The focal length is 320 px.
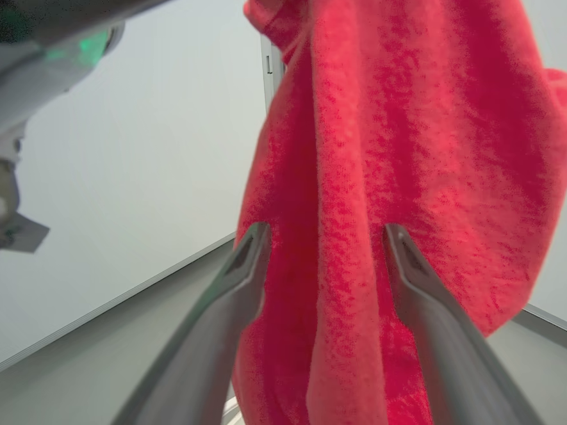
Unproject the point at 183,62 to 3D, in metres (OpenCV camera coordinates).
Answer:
(-0.173, -0.263, 0.579)

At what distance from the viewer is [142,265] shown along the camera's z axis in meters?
0.64

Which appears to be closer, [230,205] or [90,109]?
[90,109]

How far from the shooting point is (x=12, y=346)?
502 mm

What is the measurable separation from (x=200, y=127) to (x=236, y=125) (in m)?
0.08

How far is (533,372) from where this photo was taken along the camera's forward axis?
538 millimetres

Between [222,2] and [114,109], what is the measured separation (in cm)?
27.4

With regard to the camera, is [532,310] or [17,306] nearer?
[17,306]

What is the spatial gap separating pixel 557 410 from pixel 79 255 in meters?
0.88

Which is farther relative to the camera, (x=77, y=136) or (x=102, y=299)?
(x=102, y=299)

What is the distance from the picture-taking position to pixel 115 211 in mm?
582

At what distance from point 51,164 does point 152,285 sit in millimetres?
289

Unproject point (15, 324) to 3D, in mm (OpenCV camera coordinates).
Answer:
(-413, 172, 499)

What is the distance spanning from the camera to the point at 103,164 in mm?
545

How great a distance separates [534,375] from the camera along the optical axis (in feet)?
1.74

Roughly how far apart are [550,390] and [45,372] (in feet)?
2.99

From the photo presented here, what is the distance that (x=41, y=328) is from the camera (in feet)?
1.74

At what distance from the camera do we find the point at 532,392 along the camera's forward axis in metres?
0.50

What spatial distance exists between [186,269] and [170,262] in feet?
0.27

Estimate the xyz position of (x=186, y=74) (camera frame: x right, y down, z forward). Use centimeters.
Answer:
(-17.2, -24.7, 59.0)

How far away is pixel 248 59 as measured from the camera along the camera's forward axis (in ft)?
2.18
